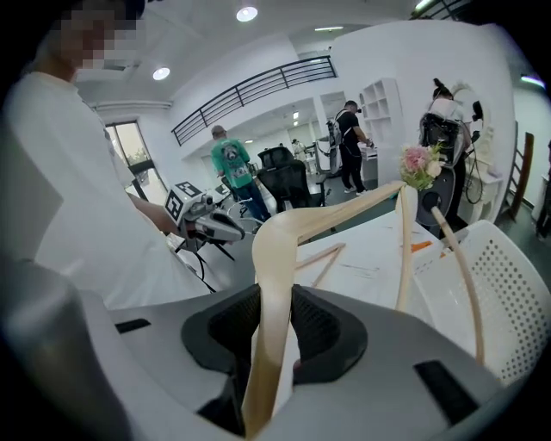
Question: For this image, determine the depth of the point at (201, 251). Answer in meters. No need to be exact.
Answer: 2.4 m

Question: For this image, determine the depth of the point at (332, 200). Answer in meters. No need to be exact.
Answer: 2.3 m

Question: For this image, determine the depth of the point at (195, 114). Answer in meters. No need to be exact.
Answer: 3.4 m

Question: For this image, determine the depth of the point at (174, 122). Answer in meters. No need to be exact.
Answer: 3.5 m

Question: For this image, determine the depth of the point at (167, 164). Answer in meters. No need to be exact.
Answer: 3.7 m

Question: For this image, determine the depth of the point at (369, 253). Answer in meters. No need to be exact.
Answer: 0.4 m

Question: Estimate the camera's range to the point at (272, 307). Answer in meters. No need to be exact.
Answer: 0.1 m

